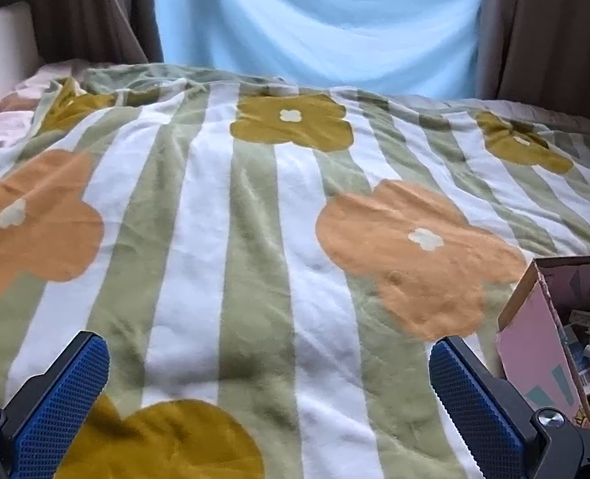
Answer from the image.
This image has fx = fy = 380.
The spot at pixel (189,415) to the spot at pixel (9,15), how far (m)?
0.999 meters.

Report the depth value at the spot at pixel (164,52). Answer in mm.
1090 millimeters.

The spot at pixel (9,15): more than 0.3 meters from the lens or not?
Yes.

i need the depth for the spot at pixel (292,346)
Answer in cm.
36.2 centimeters.

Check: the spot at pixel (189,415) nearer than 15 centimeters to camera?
No.

